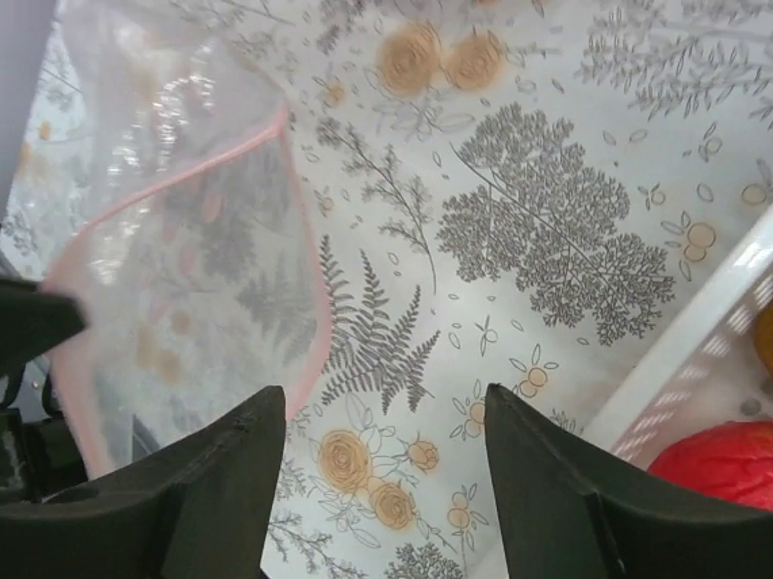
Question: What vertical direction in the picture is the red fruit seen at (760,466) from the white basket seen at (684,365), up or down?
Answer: down

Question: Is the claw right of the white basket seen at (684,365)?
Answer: no

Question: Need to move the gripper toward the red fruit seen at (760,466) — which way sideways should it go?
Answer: right

